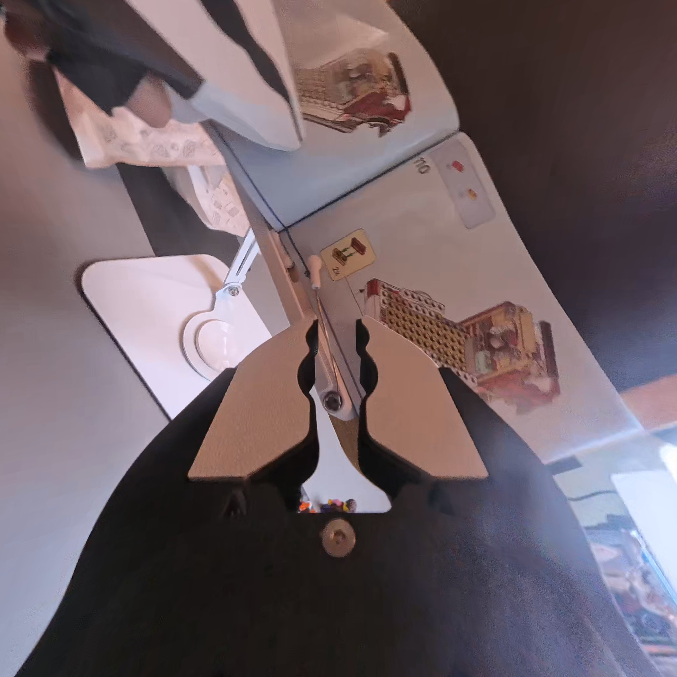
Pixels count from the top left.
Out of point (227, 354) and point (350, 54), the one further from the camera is point (227, 354).
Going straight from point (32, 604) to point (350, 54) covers 13.4in.
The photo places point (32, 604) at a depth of 5.9in.
